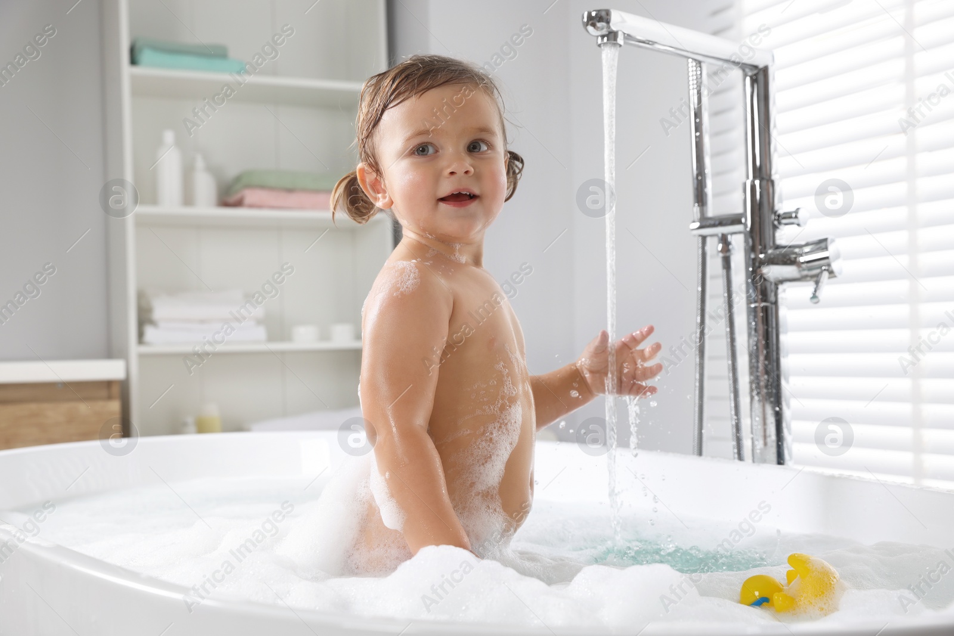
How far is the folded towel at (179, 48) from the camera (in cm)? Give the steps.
Opposite edges: (131, 49), (226, 46)
True size ≈ 25.1 cm
Size in pixels = √((226 - 131)² + (49 - 46)²) = 95 px
Focal length ≈ 820 px
Distance from the camera = focal length × true size / size in pixels = 820 × 25.1 / 95 = 216.7 cm
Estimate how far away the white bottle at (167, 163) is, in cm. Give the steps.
Opposite edges: (167, 129), (170, 206)
True size ≈ 20.6 cm
Size in pixels = √((170 - 167)² + (206 - 129)²) = 77 px
Distance from the camera = focal length × true size / size in pixels = 820 × 20.6 / 77 = 219.4 cm
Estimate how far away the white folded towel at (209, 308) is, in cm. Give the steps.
Opposite edges: (138, 309), (263, 306)
True size ≈ 33.1 cm
Size in pixels = √((263 - 138)² + (309 - 306)²) = 125 px
Distance from the camera = focal length × true size / size in pixels = 820 × 33.1 / 125 = 217.1 cm
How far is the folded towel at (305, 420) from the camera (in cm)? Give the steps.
Opposite edges: (250, 430), (361, 416)
True size ≈ 30.4 cm
Size in pixels = √((361 - 250)² + (430 - 416)²) = 112 px
Distance from the camera = focal length × true size / size in pixels = 820 × 30.4 / 112 = 222.6 cm
